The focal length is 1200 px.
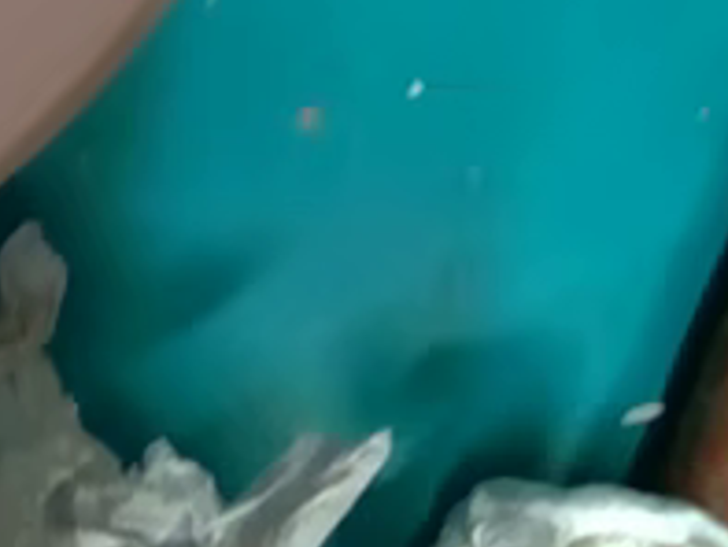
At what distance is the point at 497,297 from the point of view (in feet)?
0.493

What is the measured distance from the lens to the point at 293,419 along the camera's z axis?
147 millimetres

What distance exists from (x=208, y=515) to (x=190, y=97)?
0.044 meters

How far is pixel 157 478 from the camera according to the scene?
0.122 metres

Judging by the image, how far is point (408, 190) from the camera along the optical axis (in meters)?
0.140

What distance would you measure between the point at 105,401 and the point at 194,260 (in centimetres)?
2.0

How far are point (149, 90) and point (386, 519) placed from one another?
6.6cm

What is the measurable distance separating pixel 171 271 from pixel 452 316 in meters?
0.036

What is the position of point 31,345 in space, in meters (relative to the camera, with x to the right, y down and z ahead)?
(-0.035, 0.007, 0.122)

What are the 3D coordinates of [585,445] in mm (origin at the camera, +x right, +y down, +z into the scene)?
(29, 23, 165)

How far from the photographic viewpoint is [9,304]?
4.85 inches

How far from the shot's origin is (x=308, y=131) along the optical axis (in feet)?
0.438

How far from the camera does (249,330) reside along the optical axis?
14.0 centimetres

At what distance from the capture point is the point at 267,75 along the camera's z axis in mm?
129

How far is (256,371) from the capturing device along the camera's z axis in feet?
0.467

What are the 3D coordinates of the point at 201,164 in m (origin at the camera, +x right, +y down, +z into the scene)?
(-0.018, -0.012, 0.130)

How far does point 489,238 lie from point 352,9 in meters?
0.033
